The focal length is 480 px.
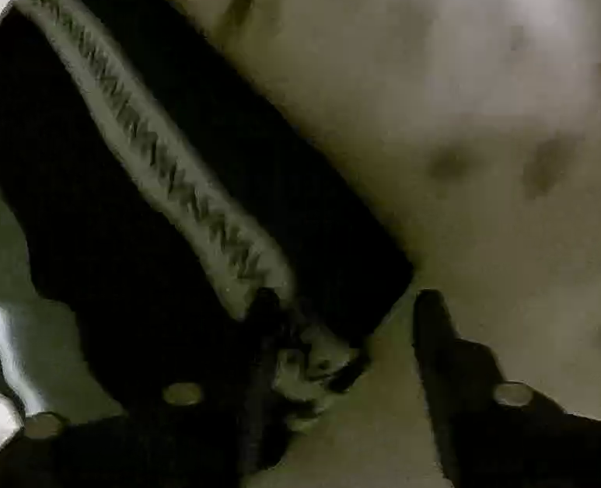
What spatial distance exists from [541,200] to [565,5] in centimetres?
4.0

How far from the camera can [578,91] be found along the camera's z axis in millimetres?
77

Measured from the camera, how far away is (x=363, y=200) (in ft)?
0.366

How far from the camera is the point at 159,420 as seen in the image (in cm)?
7.1

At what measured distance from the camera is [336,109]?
0.107 meters

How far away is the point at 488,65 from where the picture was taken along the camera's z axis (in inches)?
3.36

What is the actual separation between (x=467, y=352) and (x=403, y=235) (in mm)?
34

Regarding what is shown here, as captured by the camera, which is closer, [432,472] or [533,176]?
[533,176]

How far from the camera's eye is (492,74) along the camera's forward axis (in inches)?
3.37

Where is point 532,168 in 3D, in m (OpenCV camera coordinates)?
(0.046, -0.014, 0.087)

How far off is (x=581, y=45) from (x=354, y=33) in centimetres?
5.0

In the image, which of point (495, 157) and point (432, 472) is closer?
point (495, 157)

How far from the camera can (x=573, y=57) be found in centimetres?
7.5

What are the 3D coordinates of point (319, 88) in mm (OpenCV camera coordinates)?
(4, -36, 108)

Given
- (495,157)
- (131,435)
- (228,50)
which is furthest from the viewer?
(228,50)

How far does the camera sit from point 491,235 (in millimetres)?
96

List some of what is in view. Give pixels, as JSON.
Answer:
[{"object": "garment", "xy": [162, 182]}]
